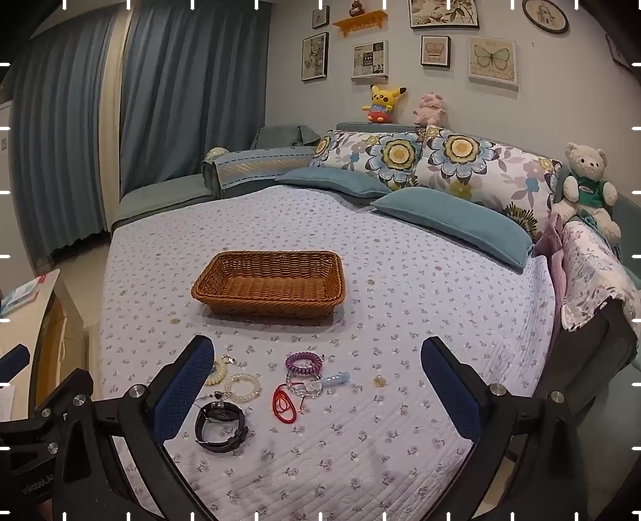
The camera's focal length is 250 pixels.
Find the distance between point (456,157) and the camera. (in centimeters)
86.8 cm.
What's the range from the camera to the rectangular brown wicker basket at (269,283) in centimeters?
53.7 cm.
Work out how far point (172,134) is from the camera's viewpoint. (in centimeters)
182.0 cm.
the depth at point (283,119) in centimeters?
210.7 cm.
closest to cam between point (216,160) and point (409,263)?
Point (409,263).
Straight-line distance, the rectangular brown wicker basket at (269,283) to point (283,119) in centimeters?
217.5 cm.
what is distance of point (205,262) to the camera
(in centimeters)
63.5 cm.
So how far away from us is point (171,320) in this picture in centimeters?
42.0 cm.
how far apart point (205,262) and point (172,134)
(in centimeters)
205.5 cm.
